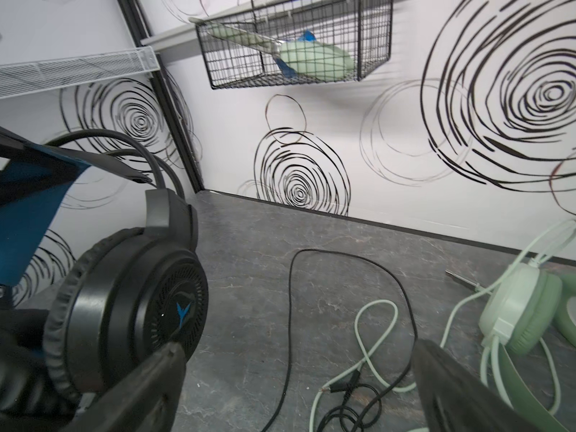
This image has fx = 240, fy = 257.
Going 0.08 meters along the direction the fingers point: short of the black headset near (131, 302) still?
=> no
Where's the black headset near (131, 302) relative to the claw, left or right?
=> left
